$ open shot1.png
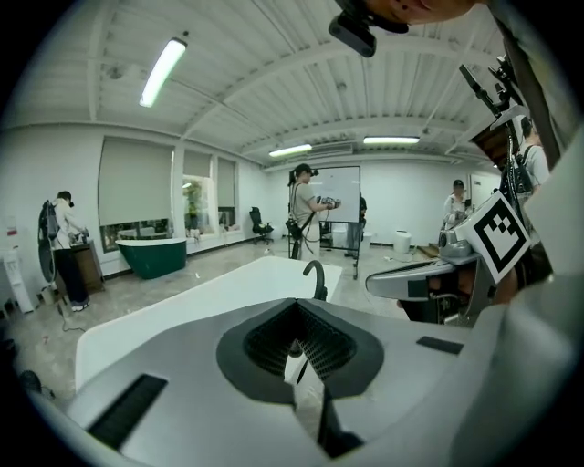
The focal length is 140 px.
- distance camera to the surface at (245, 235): 434 cm
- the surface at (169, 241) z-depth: 192 cm
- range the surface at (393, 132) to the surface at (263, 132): 299 cm
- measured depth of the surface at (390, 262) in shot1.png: 251 cm
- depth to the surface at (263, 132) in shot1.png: 261 cm
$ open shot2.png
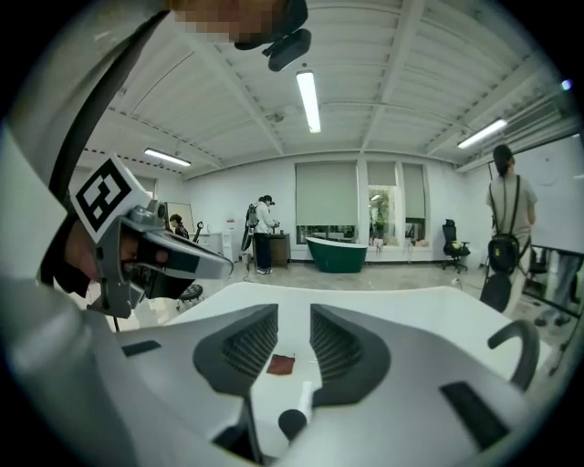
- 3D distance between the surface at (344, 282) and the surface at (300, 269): 100 cm
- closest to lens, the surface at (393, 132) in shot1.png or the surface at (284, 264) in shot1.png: The surface at (284, 264) in shot1.png
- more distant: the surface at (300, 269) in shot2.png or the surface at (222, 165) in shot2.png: The surface at (222, 165) in shot2.png
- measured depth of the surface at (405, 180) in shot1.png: 310 cm
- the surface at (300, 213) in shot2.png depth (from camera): 341 cm
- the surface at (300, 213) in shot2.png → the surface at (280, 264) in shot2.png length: 137 cm
